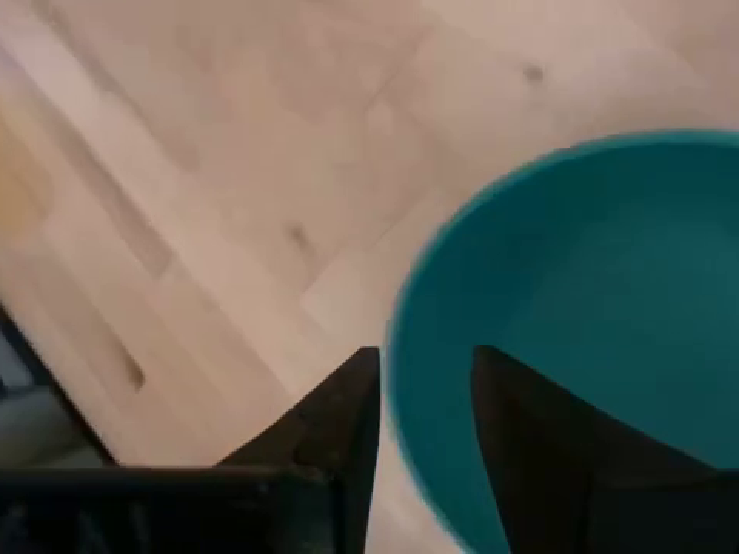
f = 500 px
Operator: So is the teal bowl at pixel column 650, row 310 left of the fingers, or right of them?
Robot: right
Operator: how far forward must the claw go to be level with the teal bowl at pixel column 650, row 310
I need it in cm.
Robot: ~6.8 cm
